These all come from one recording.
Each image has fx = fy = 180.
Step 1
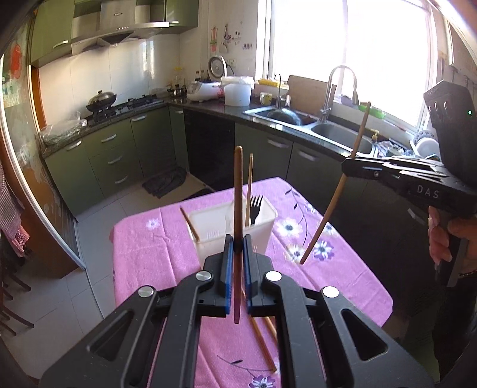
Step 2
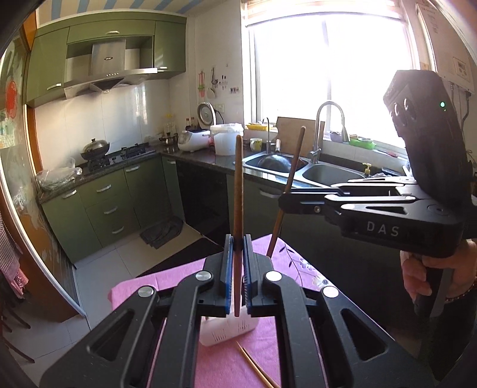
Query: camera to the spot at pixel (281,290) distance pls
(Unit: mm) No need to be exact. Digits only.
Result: 67
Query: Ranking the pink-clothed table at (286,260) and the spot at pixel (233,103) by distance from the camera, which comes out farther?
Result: spot at pixel (233,103)
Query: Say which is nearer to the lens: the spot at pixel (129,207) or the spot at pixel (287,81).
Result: spot at pixel (287,81)
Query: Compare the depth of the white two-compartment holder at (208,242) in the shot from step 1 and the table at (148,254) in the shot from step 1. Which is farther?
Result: table
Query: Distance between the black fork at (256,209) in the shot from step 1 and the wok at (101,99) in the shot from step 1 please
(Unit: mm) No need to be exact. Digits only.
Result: 1674
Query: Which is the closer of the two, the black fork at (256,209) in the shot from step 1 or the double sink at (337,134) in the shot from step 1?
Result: black fork
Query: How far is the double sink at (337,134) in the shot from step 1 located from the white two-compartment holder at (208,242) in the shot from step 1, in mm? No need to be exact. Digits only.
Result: 1092
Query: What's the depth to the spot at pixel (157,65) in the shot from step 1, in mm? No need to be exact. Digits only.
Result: 1607
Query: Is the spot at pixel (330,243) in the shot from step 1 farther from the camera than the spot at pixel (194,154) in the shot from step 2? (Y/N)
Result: N.
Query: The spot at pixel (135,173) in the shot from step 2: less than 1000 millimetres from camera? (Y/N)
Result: N.
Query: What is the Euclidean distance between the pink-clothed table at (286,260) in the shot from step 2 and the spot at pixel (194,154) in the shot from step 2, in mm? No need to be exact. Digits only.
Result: 1135
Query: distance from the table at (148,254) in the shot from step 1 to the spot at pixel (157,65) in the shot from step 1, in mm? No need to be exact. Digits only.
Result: 2184
